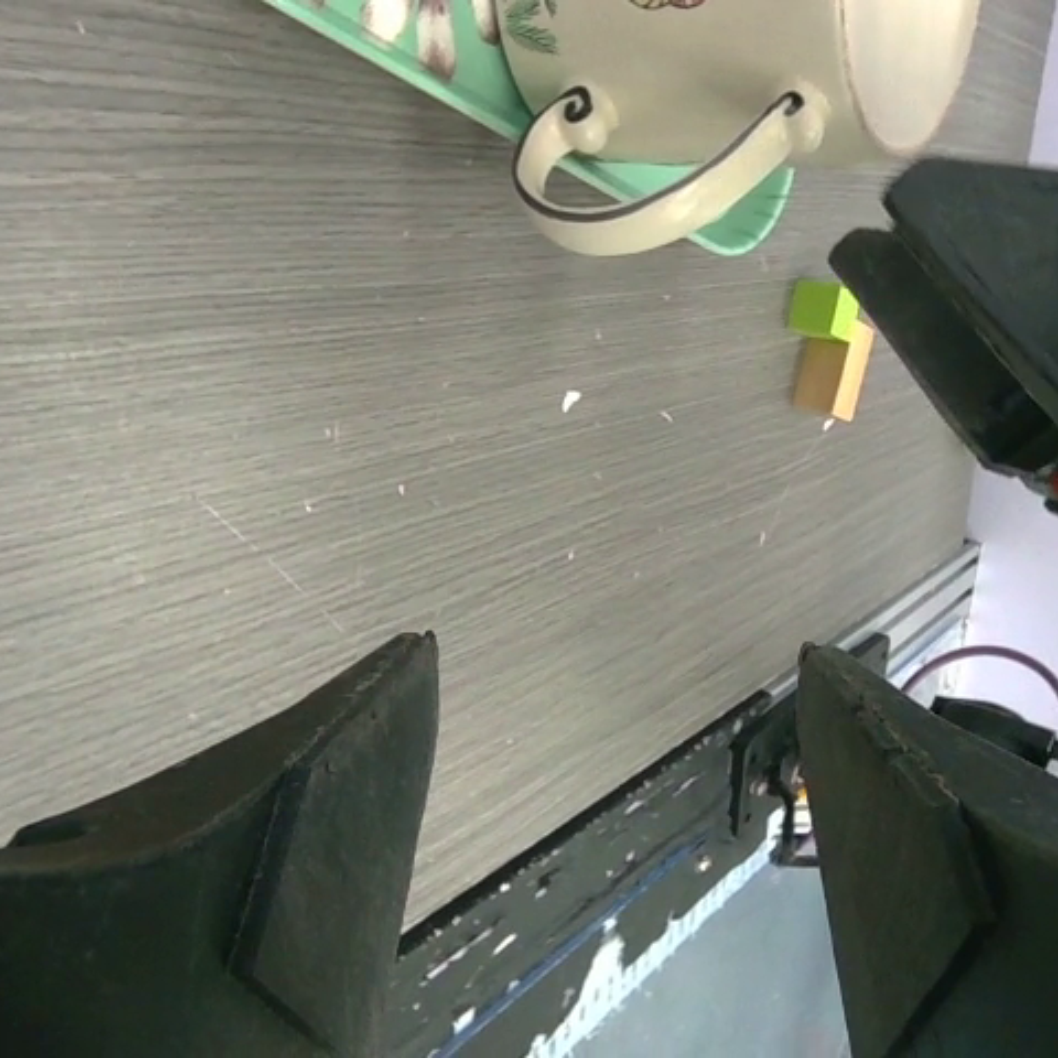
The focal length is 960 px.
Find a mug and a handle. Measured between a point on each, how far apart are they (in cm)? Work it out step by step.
Mug: pixel (724, 87), depth: about 24.9 cm
Handle: pixel (613, 230), depth: about 24.2 cm
Gap across the image: about 4.9 cm
Depth gap = 24.9 - 24.2 = 0.7 cm
Distance = sqrt(gap across the image^2 + depth gap^2) = sqrt(4.9^2 + 0.7^2) = 4.9 cm
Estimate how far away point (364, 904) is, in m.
0.106
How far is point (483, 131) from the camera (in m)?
0.295
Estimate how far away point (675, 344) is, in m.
0.405
